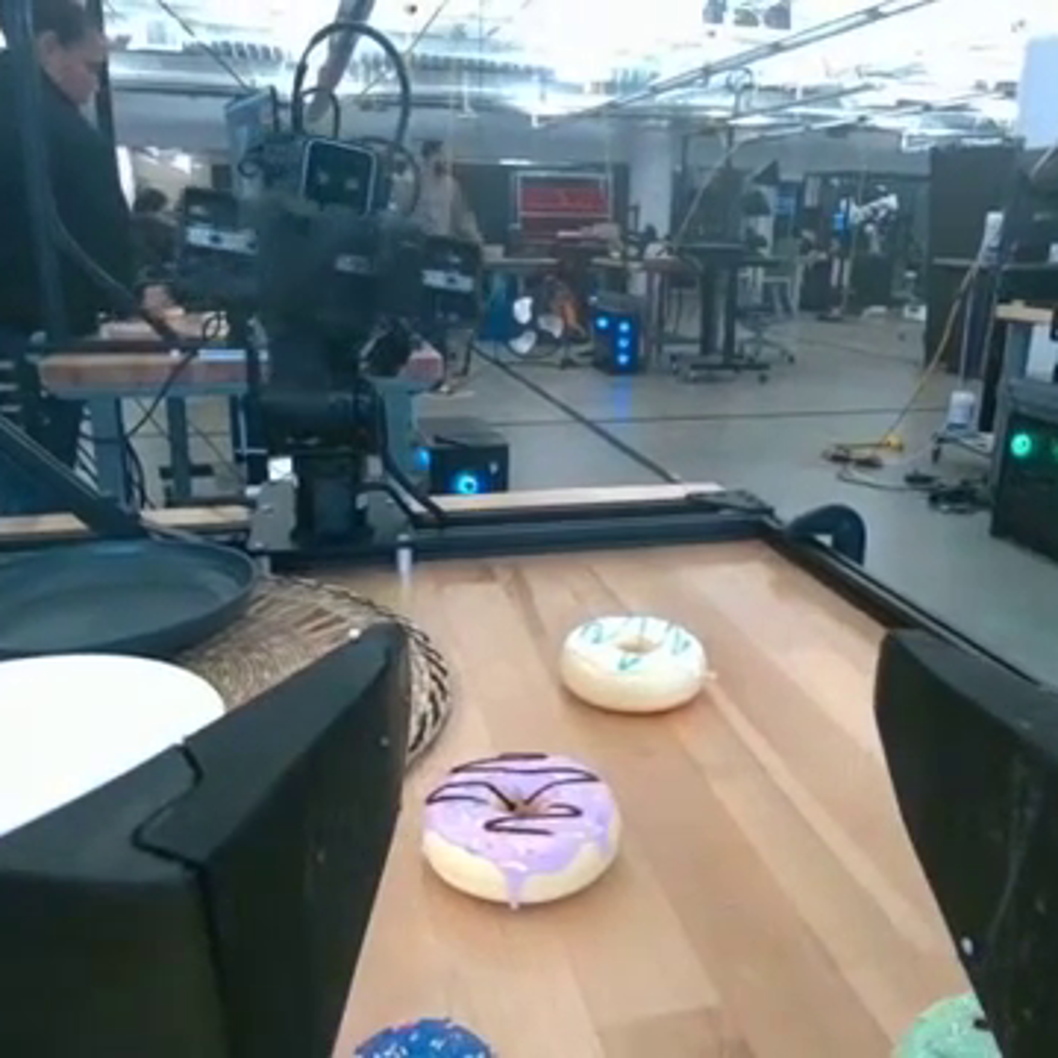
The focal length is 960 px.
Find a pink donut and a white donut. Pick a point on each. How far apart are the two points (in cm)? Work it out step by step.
Pink donut: at (515, 824), depth ≈ 38.3 cm
White donut: at (633, 659), depth ≈ 53.8 cm
Difference across the image ≈ 7.4 cm
Depth difference = 53.8 − 38.3 = 15.5 cm
Total distance = √(difference across the image² + depth difference²) = √(7.4² + 15.5²) = 17.2 cm
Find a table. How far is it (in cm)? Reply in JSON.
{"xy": [151, 374], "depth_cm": 201.1}
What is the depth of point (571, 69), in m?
5.160
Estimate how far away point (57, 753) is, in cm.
45.9
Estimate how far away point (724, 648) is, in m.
0.622
